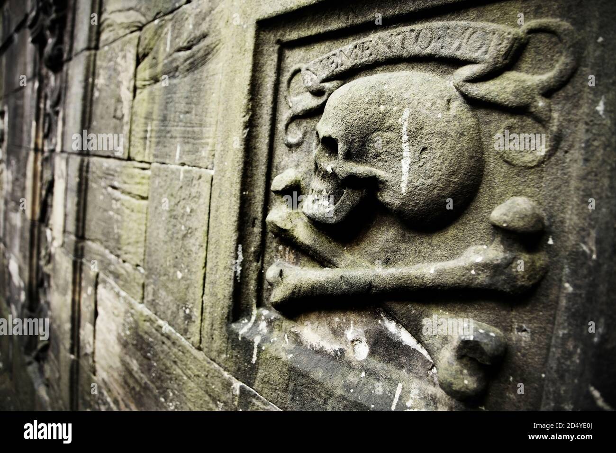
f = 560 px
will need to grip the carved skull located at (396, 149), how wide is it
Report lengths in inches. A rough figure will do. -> around 8 inches
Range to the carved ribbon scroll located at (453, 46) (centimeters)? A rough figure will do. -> around 68 centimeters
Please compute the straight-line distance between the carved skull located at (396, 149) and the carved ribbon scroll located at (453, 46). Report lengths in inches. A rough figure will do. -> around 6 inches
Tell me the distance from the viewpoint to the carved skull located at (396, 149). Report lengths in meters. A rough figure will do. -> around 0.72 meters
